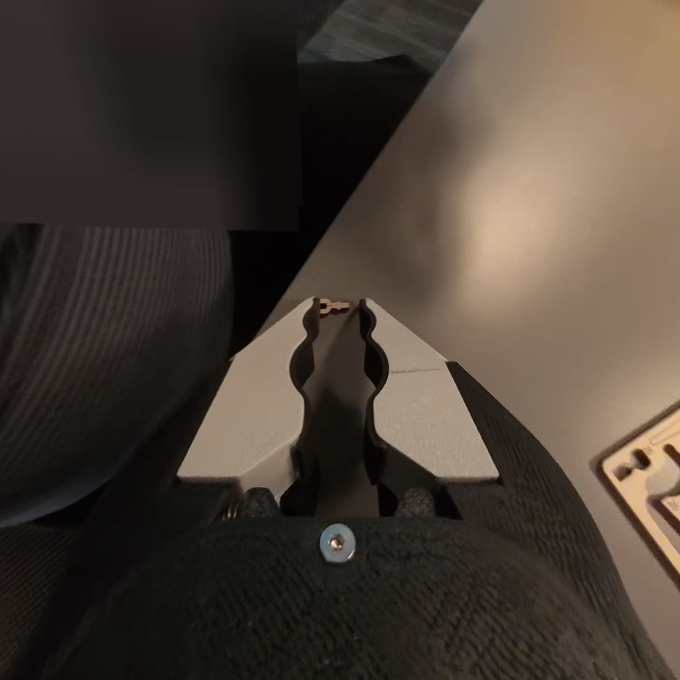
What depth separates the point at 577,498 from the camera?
6.1 centimetres

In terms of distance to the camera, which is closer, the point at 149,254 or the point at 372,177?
the point at 149,254

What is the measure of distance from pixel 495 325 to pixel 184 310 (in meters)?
0.168

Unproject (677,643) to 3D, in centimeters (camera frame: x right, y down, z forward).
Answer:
(12.8, 11.5, 12.1)

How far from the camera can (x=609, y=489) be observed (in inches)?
5.31

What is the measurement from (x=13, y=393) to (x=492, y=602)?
0.173 meters

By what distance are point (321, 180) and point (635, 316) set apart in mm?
189

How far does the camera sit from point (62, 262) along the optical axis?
0.126 metres

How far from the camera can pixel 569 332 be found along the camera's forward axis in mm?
153

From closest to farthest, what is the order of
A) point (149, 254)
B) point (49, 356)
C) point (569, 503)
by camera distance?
point (569, 503)
point (49, 356)
point (149, 254)

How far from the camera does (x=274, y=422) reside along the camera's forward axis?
0.076 m

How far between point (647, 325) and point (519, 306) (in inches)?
2.47

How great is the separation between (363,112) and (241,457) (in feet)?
0.964

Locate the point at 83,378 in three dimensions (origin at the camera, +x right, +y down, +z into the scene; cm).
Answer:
(-11.7, 1.7, 14.2)

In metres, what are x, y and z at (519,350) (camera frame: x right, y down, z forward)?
(0.088, 0.005, 0.151)

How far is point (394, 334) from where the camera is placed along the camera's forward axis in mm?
108

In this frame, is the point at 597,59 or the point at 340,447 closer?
the point at 340,447

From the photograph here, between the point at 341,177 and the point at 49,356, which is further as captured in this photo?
the point at 341,177

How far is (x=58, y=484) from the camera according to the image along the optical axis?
16.1cm

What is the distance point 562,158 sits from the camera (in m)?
0.180

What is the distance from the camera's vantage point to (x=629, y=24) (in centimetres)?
20.9

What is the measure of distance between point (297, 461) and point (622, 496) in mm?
147

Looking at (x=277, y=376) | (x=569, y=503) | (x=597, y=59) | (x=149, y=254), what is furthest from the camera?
(x=597, y=59)
